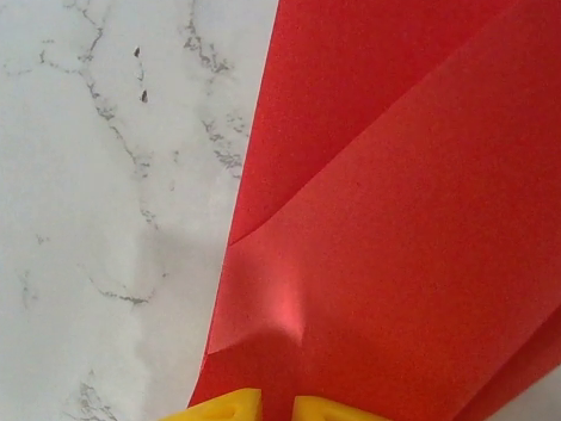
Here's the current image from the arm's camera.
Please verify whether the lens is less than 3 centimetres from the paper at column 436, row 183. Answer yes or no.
no
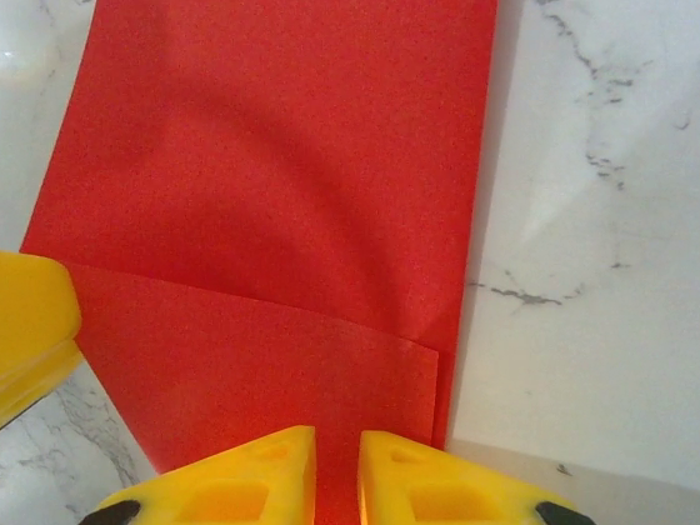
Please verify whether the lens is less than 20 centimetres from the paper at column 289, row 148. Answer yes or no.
yes
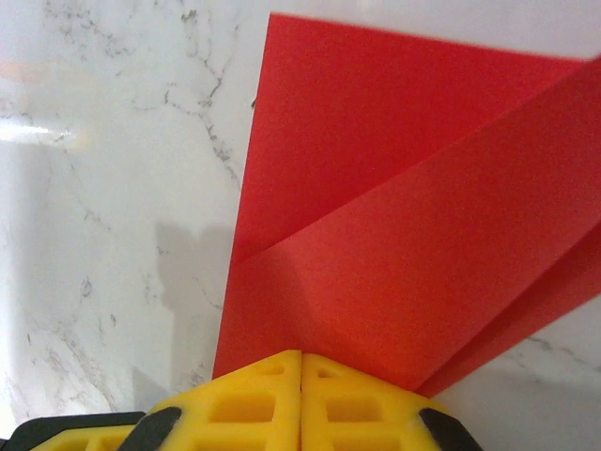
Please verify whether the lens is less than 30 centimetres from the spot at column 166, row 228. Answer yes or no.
yes
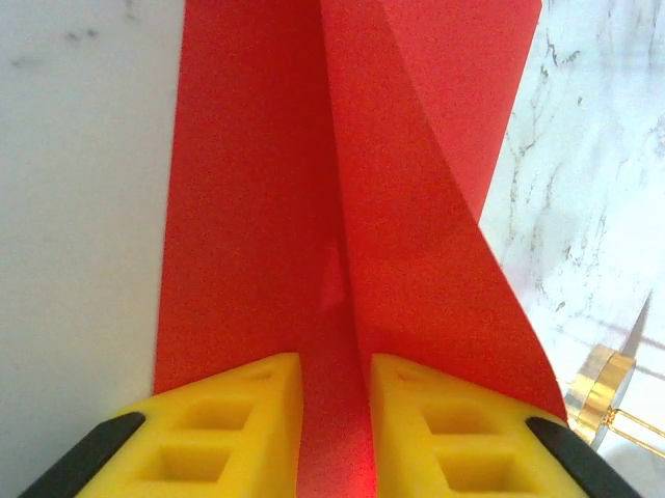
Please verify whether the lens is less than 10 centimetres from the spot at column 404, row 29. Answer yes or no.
yes
